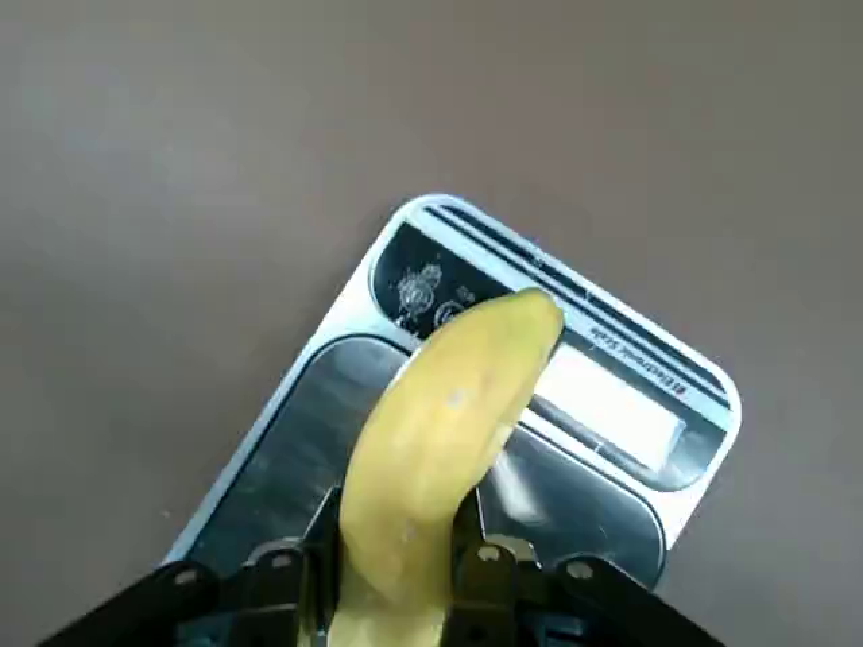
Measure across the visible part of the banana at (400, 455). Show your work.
Real span ≈ 3.4 cm
Opposite edges: (357, 438), (477, 485)
Span in the image = sqrt((477 - 357)^2 + (485 - 438)^2) = 129 px
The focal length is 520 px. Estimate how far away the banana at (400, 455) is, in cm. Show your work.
Distance from the camera = focal length * real span / span in the image = 520 * 3.4 / 129 = 13.7 cm
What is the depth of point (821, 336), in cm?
21.0
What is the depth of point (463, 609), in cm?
8.5
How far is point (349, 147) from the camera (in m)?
0.20
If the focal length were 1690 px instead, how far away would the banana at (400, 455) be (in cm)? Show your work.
Distance from the camera = focal length * real span / span in the image = 1690 * 3.4 / 129 = 44.5 cm
